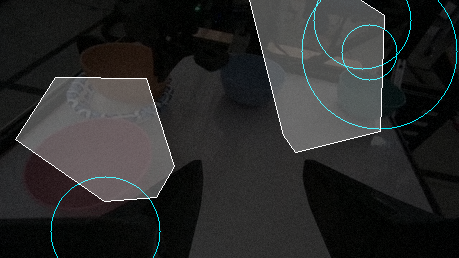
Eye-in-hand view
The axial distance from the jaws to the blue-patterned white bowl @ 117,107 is 354 mm.
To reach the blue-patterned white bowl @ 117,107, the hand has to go left.
